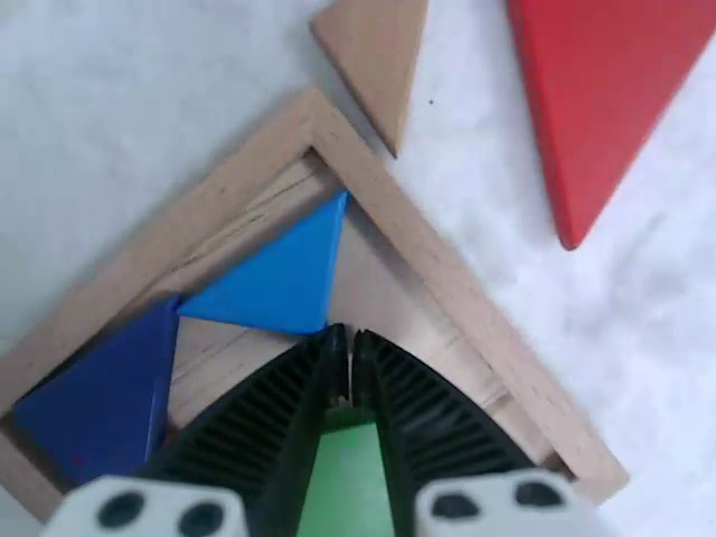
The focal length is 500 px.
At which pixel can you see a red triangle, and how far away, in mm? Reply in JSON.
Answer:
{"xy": [604, 91], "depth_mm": 110}

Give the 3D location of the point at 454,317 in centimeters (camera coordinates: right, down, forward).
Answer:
(2.0, 1.2, 12.1)

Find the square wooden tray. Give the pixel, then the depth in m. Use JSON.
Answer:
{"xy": [449, 274], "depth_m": 0.120}

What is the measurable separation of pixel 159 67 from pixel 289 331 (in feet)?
0.212

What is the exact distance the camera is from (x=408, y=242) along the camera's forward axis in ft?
0.385

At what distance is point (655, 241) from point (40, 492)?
0.161 meters

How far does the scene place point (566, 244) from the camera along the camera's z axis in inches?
4.63

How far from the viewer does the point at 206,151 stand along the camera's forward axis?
113mm

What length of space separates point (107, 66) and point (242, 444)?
3.33 inches

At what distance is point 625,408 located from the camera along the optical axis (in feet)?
0.430

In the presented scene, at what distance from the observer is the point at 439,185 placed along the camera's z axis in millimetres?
118

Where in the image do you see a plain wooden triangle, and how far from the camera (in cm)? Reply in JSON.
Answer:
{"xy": [375, 50], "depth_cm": 10.6}

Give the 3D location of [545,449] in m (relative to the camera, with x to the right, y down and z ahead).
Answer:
(0.044, 0.046, 0.130)

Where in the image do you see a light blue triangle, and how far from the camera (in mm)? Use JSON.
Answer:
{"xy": [285, 279], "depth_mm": 115}

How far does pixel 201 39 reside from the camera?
0.358 ft

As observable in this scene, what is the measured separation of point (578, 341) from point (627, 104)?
5.7cm

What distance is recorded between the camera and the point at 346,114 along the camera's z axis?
11.4 cm

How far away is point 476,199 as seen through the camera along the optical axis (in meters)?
0.119
